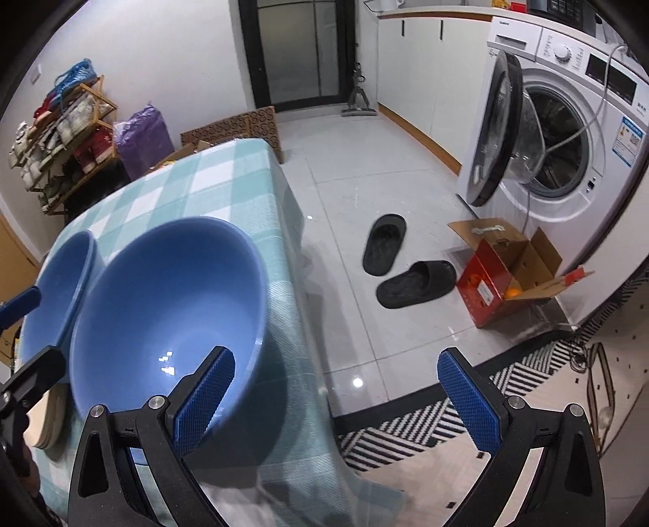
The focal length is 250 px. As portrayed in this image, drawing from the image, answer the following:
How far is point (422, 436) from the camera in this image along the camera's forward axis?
49.2 centimetres

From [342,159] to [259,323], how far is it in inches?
49.82

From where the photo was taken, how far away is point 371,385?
582 mm

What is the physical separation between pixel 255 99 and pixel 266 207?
68.21 inches

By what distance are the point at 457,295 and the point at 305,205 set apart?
2.210 feet

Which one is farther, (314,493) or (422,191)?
(422,191)

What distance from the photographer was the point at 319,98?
1531 millimetres

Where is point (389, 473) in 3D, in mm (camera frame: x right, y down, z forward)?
(125, 451, 446)

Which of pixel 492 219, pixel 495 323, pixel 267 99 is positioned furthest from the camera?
pixel 267 99

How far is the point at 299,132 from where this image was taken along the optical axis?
144.6 cm

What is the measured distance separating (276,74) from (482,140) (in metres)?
1.514

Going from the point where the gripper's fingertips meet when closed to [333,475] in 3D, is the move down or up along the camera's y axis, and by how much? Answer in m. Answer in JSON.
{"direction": "down", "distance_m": 0.102}

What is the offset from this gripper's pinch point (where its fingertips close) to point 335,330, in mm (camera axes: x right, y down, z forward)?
(-3, 99, 543)

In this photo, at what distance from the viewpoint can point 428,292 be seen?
0.698 meters

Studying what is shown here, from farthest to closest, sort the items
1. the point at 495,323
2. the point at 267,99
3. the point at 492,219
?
the point at 267,99 > the point at 492,219 > the point at 495,323

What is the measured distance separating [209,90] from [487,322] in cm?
147.6

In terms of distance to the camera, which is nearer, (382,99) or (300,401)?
(300,401)

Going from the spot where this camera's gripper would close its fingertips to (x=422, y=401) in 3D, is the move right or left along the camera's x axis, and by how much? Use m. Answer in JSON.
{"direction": "right", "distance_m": 0.216}

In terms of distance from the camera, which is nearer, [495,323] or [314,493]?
[314,493]

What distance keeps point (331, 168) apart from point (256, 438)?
1194 millimetres

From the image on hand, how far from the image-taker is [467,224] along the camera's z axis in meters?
0.690

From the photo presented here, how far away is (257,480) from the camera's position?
0.132m

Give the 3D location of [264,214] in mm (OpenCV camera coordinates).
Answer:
(-87, -81, 285)

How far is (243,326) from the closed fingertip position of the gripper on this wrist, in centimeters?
8.2

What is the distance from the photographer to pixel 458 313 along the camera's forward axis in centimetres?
67.9

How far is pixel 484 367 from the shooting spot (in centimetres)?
57.6

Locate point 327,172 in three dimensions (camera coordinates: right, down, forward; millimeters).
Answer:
(-42, -528, 1126)
